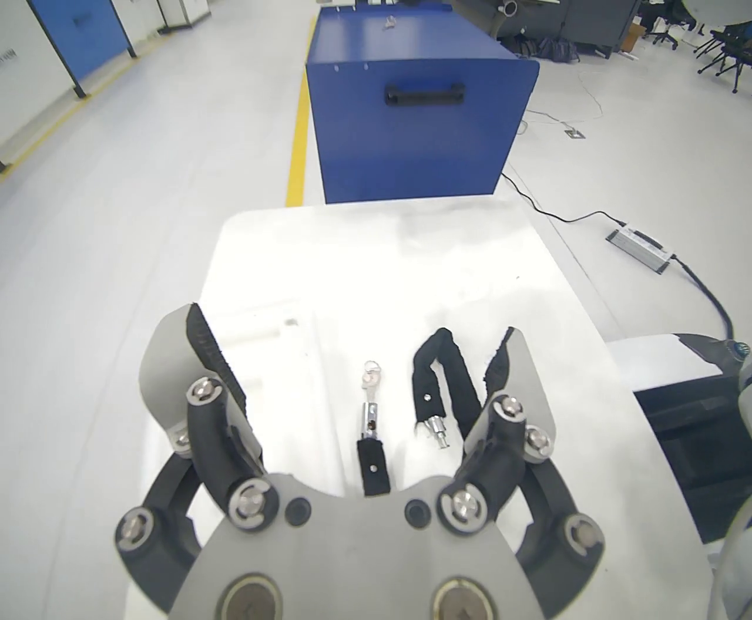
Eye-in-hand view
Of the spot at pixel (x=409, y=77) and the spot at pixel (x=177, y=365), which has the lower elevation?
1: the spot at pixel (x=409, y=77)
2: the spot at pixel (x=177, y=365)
1
